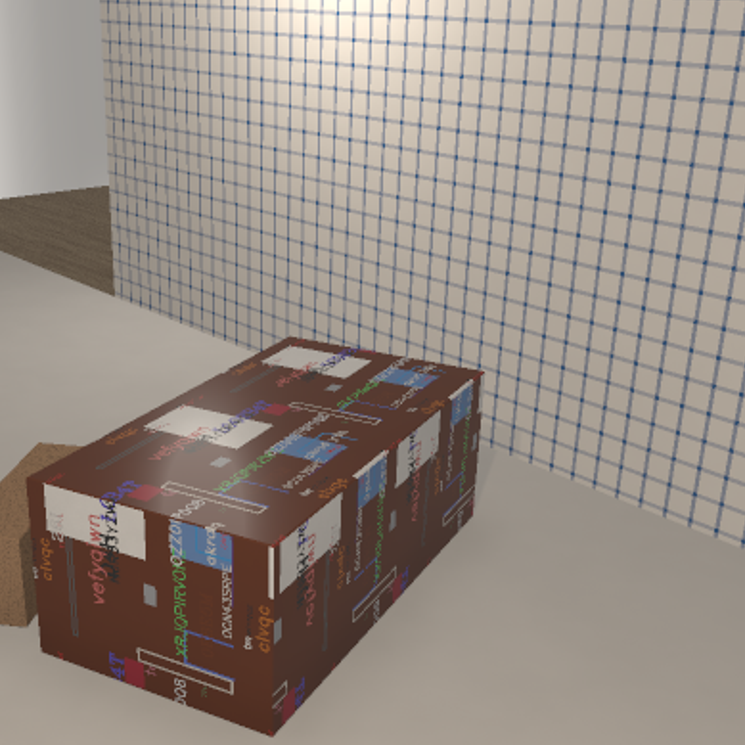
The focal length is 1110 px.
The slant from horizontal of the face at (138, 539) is 90 degrees.
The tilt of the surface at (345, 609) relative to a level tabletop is 90 degrees.
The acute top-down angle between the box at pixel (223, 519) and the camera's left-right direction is 65 degrees.
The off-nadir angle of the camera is 71 degrees.
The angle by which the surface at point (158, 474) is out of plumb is 90 degrees.
